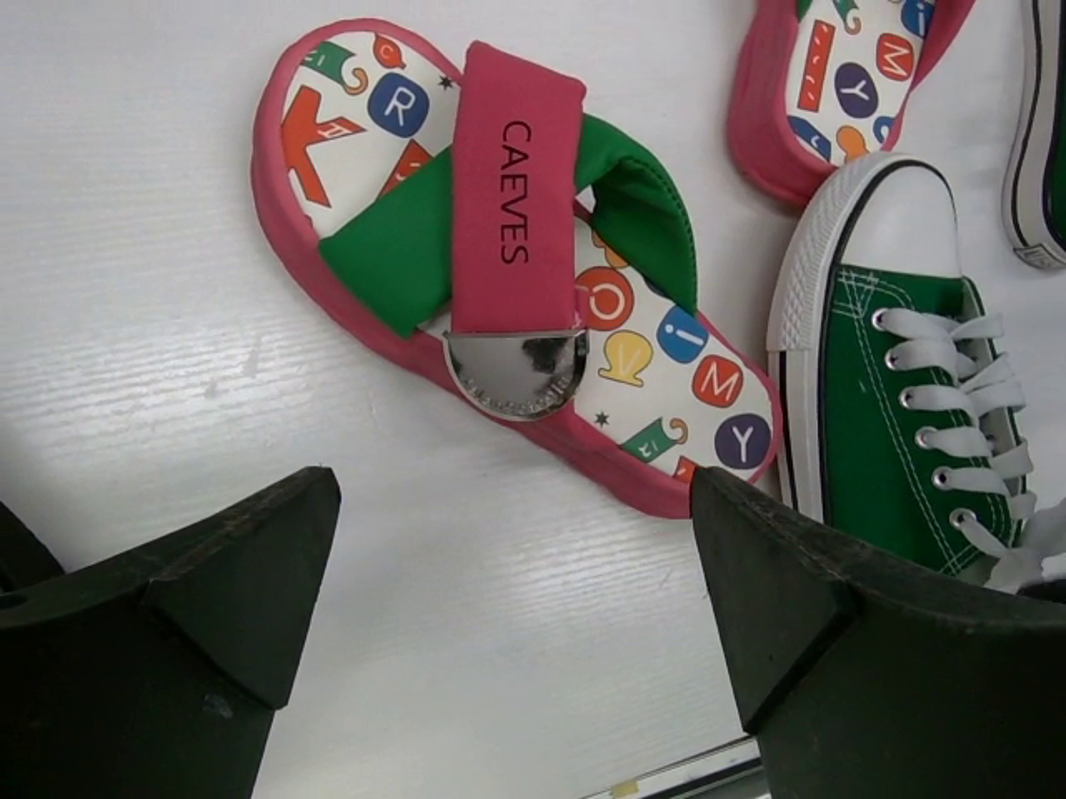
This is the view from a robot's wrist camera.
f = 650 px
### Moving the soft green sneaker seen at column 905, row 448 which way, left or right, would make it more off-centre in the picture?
Right.

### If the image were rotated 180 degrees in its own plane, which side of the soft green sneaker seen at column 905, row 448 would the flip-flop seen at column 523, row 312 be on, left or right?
Right.

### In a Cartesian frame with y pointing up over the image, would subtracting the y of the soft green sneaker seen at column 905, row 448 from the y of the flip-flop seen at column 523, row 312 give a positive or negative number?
Positive.

